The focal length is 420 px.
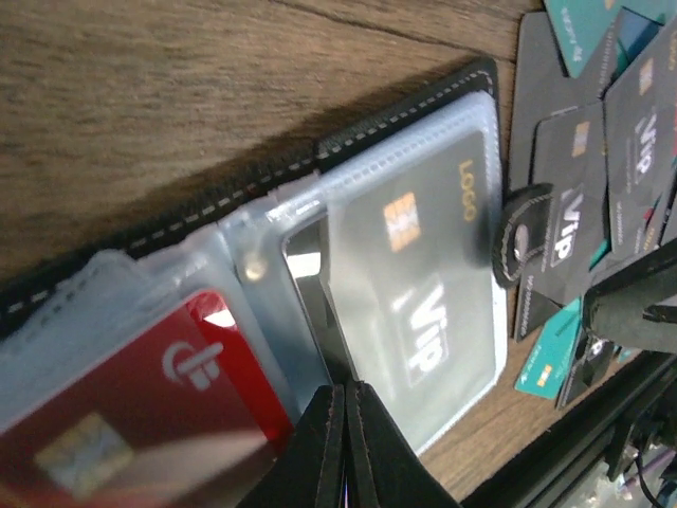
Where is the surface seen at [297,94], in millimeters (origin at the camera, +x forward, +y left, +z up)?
(75, 8, 30)

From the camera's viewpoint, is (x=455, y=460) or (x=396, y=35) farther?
(x=455, y=460)

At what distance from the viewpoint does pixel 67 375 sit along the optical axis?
2.04 inches

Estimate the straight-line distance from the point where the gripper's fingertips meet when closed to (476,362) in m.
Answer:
0.05

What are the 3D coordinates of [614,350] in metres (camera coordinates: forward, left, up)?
(0.255, -0.169, -0.058)

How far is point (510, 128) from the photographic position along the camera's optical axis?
0.12 metres

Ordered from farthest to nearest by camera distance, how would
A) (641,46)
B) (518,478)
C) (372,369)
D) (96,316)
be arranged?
(518,478) → (641,46) → (372,369) → (96,316)

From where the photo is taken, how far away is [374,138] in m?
0.08

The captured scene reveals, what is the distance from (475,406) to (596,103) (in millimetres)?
120

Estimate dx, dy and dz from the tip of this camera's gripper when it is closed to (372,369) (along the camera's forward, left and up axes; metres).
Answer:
(0.002, -0.006, 0.008)

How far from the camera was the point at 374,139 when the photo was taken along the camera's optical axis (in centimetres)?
8.3

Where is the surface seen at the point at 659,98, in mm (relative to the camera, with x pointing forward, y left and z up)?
(169, -131, 65)

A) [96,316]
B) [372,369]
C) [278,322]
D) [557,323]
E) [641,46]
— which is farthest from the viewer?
[557,323]

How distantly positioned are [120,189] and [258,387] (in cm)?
3.9

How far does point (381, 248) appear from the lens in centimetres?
8.6

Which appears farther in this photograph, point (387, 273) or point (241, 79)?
point (387, 273)

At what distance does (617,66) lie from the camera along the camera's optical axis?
0.14 meters

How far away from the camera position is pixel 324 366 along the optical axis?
0.285 feet

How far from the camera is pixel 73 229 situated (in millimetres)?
60

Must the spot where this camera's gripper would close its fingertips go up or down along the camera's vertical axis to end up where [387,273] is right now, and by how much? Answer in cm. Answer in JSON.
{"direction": "up", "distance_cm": 3.1}

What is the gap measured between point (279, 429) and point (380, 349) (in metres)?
0.03

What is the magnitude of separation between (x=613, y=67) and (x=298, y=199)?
13.3 cm

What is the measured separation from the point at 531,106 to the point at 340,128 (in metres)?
0.07

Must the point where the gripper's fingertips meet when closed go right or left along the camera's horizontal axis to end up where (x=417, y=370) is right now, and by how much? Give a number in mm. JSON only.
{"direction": "right", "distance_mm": 19}

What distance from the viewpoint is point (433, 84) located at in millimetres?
92

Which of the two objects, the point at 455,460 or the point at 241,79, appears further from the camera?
the point at 455,460

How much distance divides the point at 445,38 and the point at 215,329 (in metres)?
0.08
